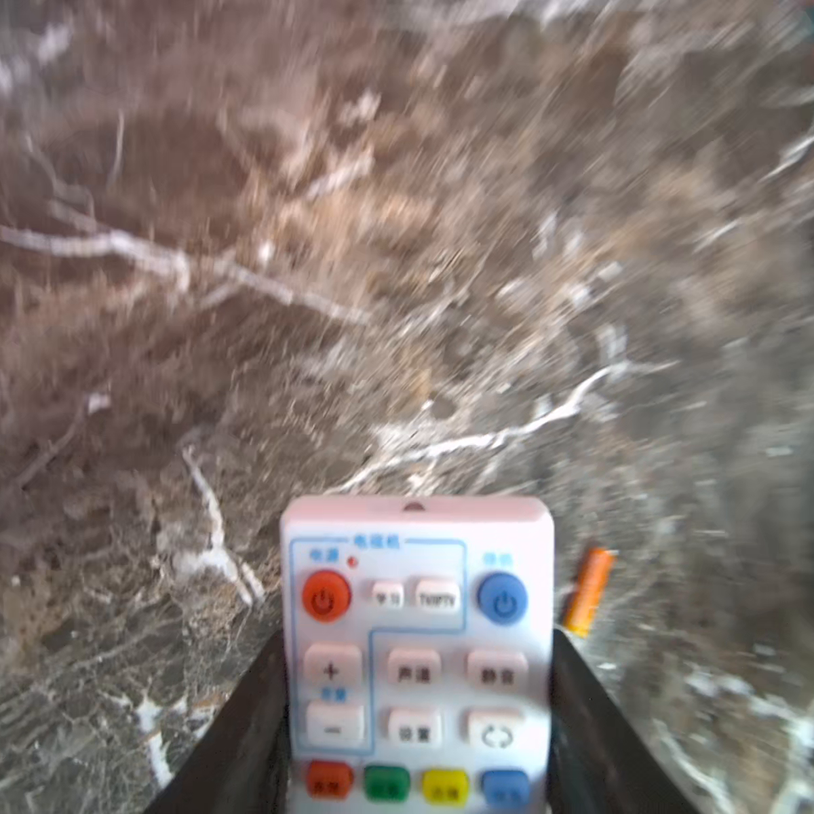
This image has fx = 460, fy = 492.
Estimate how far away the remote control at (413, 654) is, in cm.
7.9
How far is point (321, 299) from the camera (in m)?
0.238
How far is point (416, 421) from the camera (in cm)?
23.8
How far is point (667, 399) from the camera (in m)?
0.283
